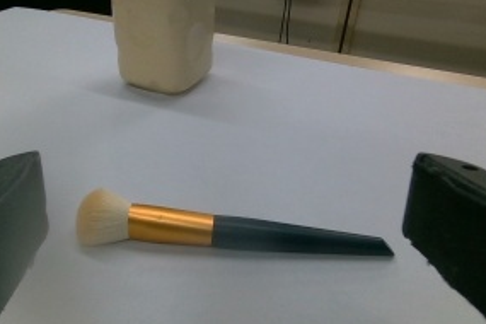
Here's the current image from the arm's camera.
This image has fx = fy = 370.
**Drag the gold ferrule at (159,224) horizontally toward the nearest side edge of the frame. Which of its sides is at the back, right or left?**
Right.

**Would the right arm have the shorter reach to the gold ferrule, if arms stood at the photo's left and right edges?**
No.

